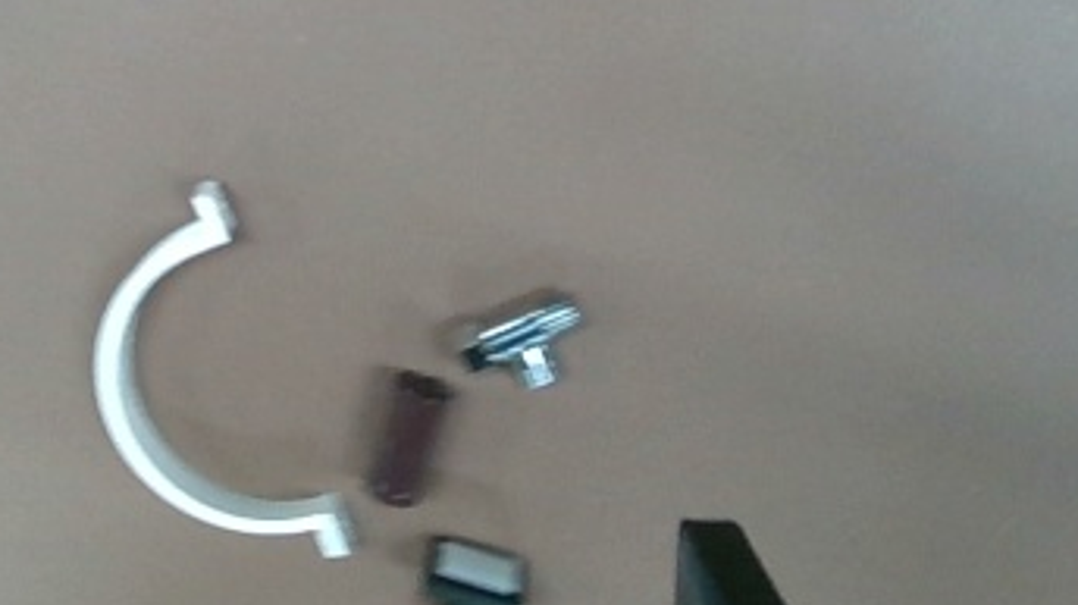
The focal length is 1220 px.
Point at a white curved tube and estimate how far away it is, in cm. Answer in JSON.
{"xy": [180, 484], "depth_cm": 61.8}
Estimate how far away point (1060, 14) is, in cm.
55.5
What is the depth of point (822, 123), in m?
0.573
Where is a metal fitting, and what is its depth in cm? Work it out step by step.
Location: (515, 336)
Endpoints: (471, 367), (581, 322)
Size in the image = √((581 - 471)² + (367 - 322)²) = 119 px
True size ≈ 5.8 cm
Depth = focal length × true size / size in the image = 1220 × 5.8 / 119 = 59.5 cm
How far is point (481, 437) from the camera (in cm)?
61.5
